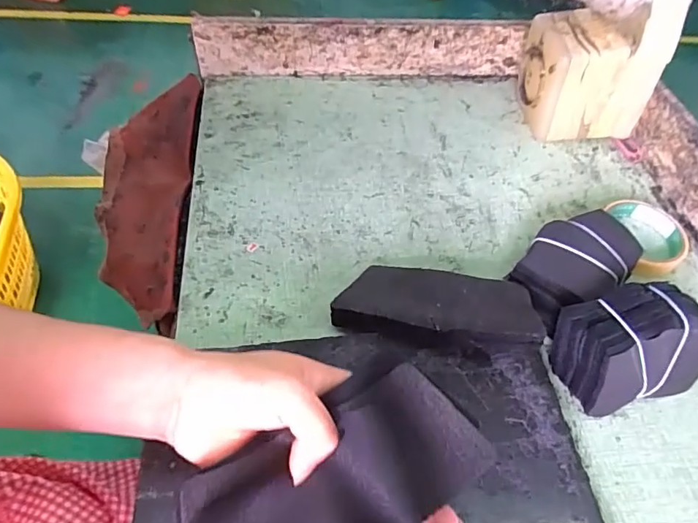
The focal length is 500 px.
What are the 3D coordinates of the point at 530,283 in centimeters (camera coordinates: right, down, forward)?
(15.7, 1.9, 42.1)

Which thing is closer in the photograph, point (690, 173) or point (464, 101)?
point (690, 173)

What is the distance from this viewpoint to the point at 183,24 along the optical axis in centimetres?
239.9

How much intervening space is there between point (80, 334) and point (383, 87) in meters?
0.512

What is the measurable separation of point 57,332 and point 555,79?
537mm

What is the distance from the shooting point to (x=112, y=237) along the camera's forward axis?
1.653ft

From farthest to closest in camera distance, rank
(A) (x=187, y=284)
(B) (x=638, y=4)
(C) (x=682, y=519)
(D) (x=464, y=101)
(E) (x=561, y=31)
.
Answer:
(D) (x=464, y=101) > (E) (x=561, y=31) > (B) (x=638, y=4) > (A) (x=187, y=284) > (C) (x=682, y=519)

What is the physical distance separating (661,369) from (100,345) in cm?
39.6

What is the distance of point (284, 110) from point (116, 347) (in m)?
0.417

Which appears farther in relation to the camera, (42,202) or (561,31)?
(42,202)

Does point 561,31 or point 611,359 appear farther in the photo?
point 561,31

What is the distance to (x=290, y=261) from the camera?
471mm

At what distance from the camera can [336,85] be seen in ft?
2.196

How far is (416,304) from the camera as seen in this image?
392 mm

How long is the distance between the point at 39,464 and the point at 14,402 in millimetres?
156

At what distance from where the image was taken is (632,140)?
2.009 feet

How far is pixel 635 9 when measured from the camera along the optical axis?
1.655 feet

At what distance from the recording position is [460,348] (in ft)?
1.288

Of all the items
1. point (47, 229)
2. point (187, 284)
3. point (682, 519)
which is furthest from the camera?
point (47, 229)

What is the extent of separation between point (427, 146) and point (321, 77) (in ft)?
0.640

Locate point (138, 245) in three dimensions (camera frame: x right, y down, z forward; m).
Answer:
(-0.199, -0.016, 0.484)

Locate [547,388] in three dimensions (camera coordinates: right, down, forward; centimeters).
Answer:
(15.3, 9.7, 37.7)

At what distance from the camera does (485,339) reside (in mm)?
365
